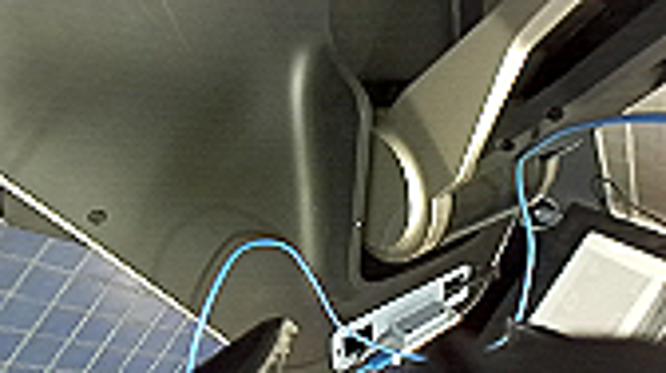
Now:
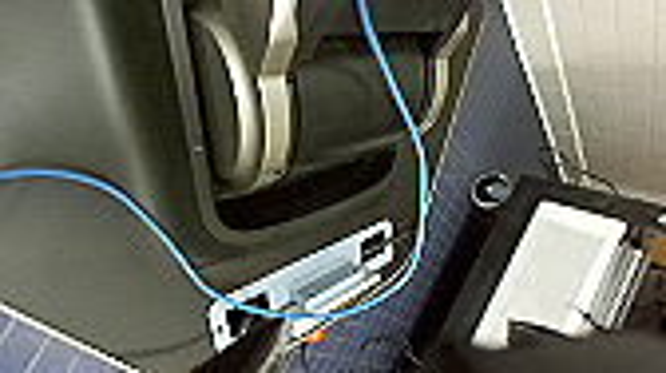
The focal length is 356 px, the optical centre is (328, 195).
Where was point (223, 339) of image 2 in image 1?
[340, 360]
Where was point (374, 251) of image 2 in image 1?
[454, 290]
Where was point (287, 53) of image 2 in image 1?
[459, 182]
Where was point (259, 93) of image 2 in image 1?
[431, 207]
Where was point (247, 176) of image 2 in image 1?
[399, 253]
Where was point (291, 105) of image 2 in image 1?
[450, 214]
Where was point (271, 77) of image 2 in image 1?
[443, 197]
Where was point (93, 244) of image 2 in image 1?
[271, 288]
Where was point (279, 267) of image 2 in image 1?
[384, 304]
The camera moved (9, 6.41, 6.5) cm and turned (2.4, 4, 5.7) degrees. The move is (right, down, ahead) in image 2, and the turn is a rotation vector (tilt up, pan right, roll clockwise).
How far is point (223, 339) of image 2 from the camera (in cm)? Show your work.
In image 1: (340, 360)
Lens distortion: small
Corrected for the turn = (340, 360) rotated by (-2.4, -4, -5.7) degrees = (333, 377)
Shift in x = 333 - 223 = 110 px
Pixels from centre = 333 - 328 = 5 px
Depth = (focal length * move right - pixels from centre * move ahead) / shift = (356 * 9 - 5 * 6.5) / 110 = (3204 - 32.5) / 110 = 3171.5 / 110 = 28.8 cm
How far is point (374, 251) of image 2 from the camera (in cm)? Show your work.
In image 1: (454, 290)
Lens distortion: small
Corrected for the turn = (454, 290) rotated by (-2.4, -4, -5.7) degrees = (437, 292)
Shift in x = 437 - 374 = 63 px
Pixels from centre = 437 - 328 = 109 px
Depth = (focal length * move right - pixels from centre * move ahead) / shift = (356 * 9 - 109 * 6.5) / 63 = (3204 - 708.5) / 63 = 2495.5 / 63 = 39.6 cm
